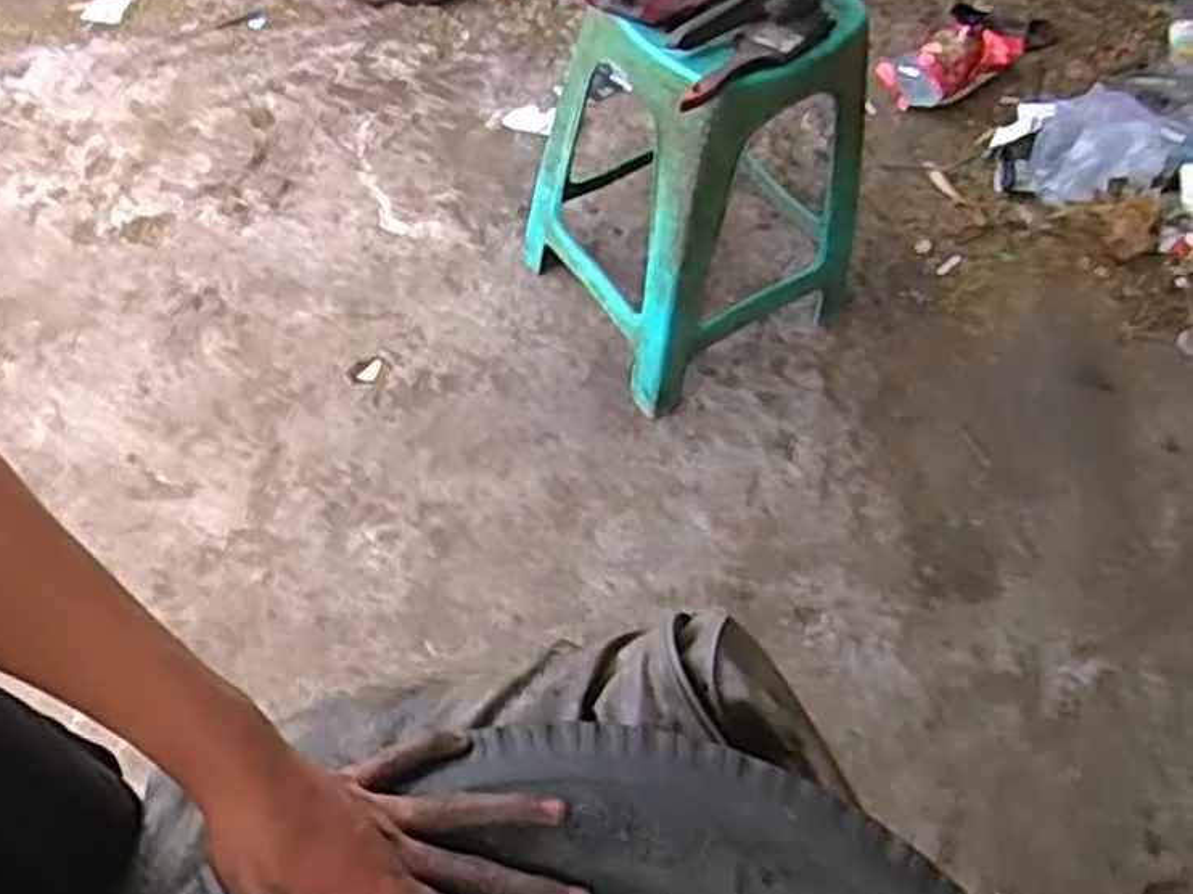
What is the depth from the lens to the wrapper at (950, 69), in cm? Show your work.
Edges: (893, 102), (1023, 36)
True span across the line of sight ≈ 23.3 cm
Span in pixels = √((1023 - 893)² + (102 - 36)²) = 146 px
Focal length ≈ 1070 px
Depth = focal length × true span / span in pixels = 1070 × 23.3 / 146 = 170.8 cm
